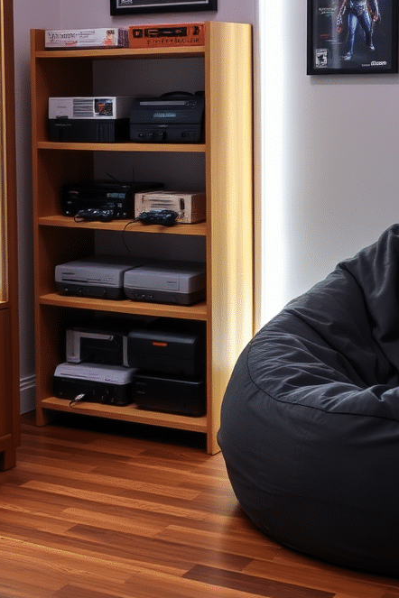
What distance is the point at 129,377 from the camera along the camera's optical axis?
4.43m

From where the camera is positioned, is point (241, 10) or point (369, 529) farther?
point (241, 10)

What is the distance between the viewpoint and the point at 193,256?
4635 millimetres

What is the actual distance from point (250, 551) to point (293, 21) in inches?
80.5

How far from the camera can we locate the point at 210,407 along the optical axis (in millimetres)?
4214

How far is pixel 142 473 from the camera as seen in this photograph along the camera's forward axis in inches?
158

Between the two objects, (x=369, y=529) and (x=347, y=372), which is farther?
(x=347, y=372)

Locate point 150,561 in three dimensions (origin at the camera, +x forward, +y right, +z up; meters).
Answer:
(3.23, -0.14, -0.74)

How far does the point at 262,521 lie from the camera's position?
11.0ft

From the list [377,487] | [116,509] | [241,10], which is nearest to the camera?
[377,487]

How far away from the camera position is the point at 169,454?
425 cm

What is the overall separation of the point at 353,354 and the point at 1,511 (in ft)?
4.08

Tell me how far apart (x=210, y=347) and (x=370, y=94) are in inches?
43.8

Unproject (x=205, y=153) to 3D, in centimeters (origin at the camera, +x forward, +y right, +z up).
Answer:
(414, 2, 54)

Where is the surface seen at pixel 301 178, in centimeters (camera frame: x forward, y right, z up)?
(434, 40, 47)

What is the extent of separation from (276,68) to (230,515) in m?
1.75

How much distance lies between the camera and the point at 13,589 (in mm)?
3044

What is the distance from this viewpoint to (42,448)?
4.30 metres

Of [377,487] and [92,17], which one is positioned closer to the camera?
[377,487]

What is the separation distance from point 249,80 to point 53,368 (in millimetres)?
1428

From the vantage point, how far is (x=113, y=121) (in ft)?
14.0

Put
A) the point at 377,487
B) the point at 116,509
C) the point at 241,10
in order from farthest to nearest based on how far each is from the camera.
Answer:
the point at 241,10, the point at 116,509, the point at 377,487

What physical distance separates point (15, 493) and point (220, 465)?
2.51ft
